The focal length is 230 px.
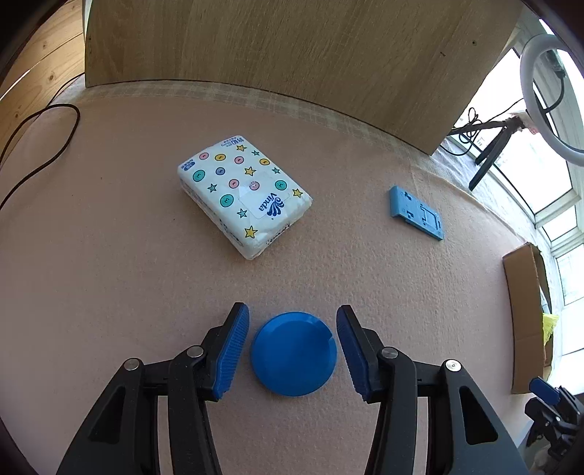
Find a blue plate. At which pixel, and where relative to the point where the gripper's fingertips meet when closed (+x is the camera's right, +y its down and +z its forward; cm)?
(416, 213), offset (12.5, -7.1, 7.0)

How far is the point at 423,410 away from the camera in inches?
5.17

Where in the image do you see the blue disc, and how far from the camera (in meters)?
[294, 353], 0.114 meters

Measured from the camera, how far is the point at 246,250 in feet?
0.406

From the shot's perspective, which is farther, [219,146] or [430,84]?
[430,84]

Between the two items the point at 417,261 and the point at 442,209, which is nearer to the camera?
the point at 417,261

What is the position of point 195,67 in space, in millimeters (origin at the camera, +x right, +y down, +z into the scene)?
(-115, -214, 180)

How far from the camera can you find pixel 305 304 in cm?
14.0

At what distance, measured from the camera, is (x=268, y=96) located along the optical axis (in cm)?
21.7

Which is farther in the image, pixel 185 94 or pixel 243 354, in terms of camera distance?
pixel 185 94

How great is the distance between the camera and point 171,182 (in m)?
0.142

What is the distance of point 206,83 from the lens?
19.9 cm

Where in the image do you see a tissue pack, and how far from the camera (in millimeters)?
(245, 196), 123 millimeters

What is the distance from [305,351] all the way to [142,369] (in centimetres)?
8.5

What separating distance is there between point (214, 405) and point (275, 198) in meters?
0.126

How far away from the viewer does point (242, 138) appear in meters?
0.141

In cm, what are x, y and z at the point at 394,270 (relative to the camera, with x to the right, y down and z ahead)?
(8.4, 1.8, 17.3)

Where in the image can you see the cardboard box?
(526, 322)

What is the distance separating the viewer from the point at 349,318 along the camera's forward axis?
104 mm

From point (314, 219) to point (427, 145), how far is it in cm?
25.5

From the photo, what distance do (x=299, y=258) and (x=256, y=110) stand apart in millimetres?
164
